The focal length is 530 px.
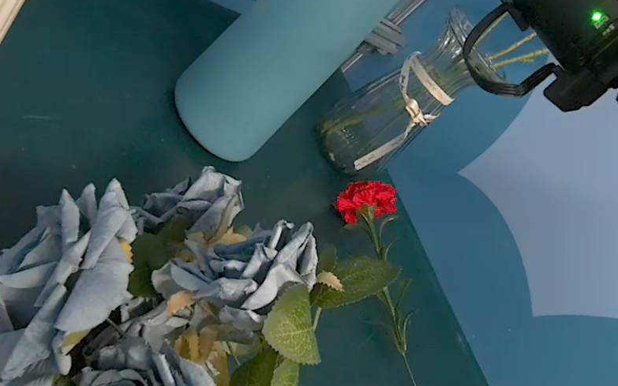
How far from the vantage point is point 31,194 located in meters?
0.336

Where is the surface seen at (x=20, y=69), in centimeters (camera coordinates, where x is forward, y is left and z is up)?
(37.2, 20.5, 8.2)

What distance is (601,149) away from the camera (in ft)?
2.131

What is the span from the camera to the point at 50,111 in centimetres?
37.4

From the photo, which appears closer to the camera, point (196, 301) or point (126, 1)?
point (196, 301)

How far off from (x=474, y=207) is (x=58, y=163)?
0.551 m

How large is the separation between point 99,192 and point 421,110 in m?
0.355

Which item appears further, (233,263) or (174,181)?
(174,181)

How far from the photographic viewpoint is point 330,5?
39.6cm

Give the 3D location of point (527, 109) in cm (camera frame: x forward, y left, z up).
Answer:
(70.4, -28.9, 10.3)

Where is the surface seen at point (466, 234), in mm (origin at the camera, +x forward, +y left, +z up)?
(740, -217, -54)

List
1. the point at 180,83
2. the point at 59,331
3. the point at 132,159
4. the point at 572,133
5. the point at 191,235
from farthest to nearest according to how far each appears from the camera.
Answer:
the point at 572,133 → the point at 180,83 → the point at 132,159 → the point at 191,235 → the point at 59,331

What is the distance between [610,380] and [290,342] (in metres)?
0.563

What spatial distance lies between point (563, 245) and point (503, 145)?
0.463ft

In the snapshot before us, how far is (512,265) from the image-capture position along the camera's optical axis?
0.705 meters

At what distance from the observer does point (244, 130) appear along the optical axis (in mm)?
470

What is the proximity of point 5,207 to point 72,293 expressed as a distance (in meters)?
0.143

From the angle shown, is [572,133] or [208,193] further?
[572,133]

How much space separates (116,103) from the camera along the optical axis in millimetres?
424

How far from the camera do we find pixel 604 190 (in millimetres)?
649

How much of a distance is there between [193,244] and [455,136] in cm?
56.1

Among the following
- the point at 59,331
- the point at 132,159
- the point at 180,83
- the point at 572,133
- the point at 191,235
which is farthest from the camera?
the point at 572,133

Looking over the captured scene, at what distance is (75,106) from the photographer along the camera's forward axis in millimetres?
392
